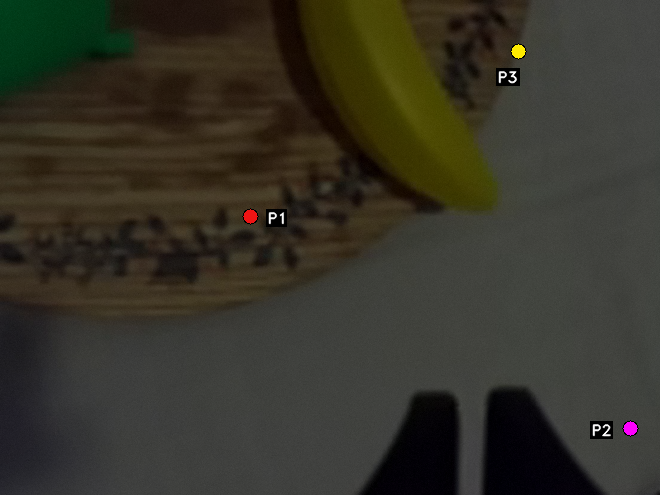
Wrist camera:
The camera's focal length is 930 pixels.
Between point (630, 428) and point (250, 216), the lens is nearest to point (250, 216).
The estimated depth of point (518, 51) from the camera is 401 mm.
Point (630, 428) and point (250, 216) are 212 mm apart.
